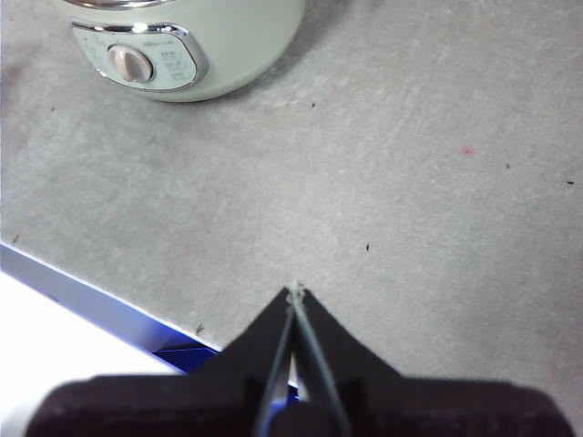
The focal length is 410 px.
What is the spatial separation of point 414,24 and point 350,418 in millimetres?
466

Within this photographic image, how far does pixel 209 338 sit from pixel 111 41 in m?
0.263

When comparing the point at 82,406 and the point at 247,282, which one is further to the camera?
the point at 247,282

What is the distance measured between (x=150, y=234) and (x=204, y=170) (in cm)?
8.1

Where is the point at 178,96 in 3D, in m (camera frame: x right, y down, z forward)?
(-0.119, -0.119, 0.407)

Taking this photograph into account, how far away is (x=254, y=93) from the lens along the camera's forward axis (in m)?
0.440

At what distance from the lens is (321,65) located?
443mm

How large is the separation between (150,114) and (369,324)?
315mm

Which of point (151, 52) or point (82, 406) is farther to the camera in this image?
point (151, 52)

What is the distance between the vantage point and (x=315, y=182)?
391 mm

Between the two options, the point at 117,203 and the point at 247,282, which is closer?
the point at 247,282

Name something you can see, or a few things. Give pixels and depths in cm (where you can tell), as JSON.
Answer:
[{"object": "blue strip", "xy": [101, 305]}, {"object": "pot", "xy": [187, 46], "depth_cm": 34.7}]

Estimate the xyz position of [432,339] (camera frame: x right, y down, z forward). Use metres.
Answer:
(0.105, 0.096, 0.325)

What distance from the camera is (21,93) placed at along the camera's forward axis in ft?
1.574

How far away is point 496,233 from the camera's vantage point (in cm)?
34.9

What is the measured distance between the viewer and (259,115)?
429 millimetres

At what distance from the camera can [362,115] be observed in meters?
0.412

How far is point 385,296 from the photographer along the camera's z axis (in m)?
0.342
